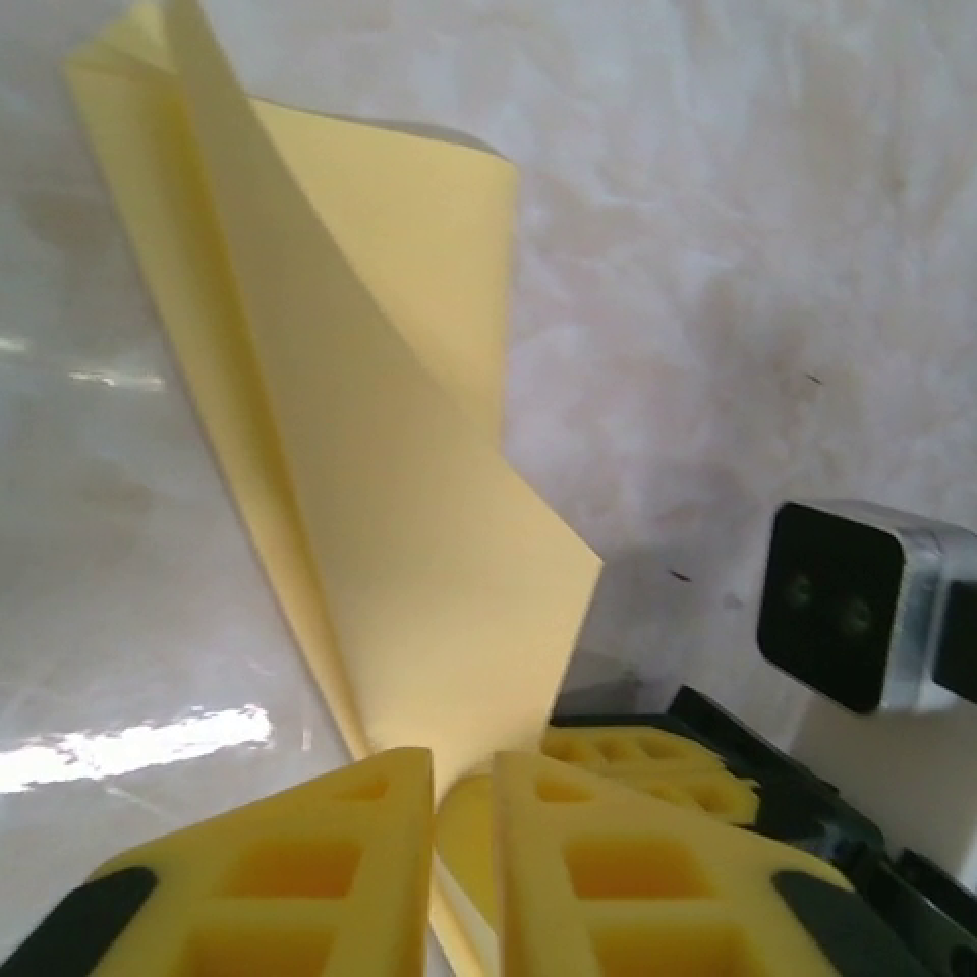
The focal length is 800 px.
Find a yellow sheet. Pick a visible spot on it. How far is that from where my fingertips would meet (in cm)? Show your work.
Where the fingertips would meet: at (466, 787), depth ≈ 9.4 cm
Yellow sheet: at (324, 255), depth ≈ 11.8 cm
Ahead = object depth − fingertip depth = 11.8 − 9.4 = 2.4 cm
Right of the fingertips ≈ -2.1 cm
Down from the fingertips ≈ -7.0 cm
Distance = √(ahead² + right² + down²) = √(2.4² + (-2.1)² + (-7.0)²) = 7.7 cm
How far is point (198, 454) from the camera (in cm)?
12.0
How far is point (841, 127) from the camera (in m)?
0.23
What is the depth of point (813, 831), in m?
0.15
